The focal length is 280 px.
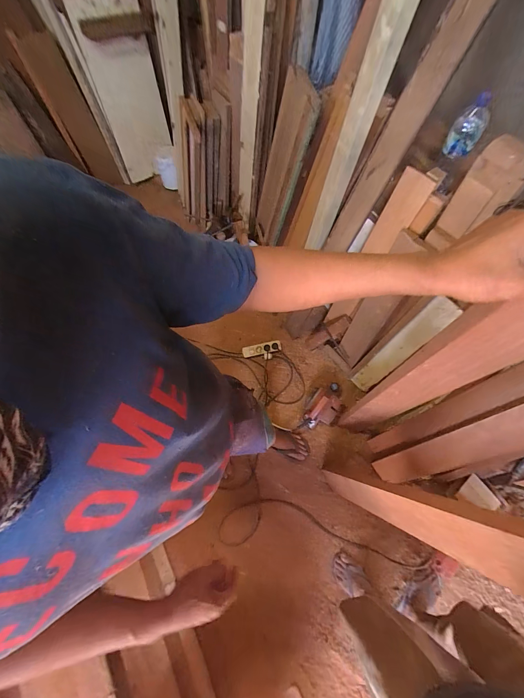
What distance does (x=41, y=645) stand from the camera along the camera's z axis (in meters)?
0.354

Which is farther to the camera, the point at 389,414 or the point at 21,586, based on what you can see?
the point at 389,414

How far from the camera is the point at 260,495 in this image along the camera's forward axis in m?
1.292

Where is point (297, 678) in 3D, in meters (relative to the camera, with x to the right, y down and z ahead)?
(0.134, 1.234, 1.053)

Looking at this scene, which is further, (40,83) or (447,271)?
(40,83)

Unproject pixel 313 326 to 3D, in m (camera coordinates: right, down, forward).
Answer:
(0.278, -0.121, 1.524)

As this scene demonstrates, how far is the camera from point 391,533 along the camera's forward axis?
115.2 cm

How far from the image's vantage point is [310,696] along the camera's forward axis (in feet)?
3.383

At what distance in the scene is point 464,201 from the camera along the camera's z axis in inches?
30.73

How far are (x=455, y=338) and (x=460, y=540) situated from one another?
35.4cm

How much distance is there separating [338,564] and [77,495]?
132.5cm

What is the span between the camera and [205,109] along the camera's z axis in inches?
54.31

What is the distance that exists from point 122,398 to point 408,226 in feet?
3.228

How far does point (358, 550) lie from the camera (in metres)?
1.169

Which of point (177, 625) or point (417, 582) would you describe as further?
point (417, 582)

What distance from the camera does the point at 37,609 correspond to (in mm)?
218

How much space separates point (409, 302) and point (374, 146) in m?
0.519

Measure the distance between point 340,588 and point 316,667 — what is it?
0.898ft

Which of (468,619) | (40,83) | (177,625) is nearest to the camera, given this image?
(177,625)

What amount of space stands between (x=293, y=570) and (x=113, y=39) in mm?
2738

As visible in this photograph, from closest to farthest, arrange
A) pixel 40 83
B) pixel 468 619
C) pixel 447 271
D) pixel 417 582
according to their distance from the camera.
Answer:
1. pixel 447 271
2. pixel 468 619
3. pixel 417 582
4. pixel 40 83

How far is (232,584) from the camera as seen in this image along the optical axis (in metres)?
0.541

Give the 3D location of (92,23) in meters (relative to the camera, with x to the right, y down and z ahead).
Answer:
(-0.872, -1.674, 1.447)
